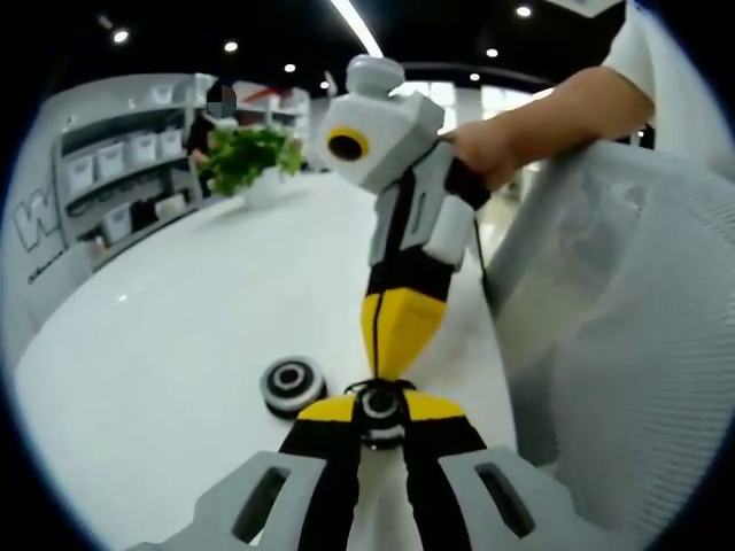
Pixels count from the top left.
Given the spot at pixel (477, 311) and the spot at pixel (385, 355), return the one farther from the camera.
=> the spot at pixel (477, 311)
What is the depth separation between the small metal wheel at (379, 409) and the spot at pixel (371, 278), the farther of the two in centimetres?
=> roughly 4 cm
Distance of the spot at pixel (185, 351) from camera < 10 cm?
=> no
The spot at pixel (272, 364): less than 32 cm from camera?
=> yes
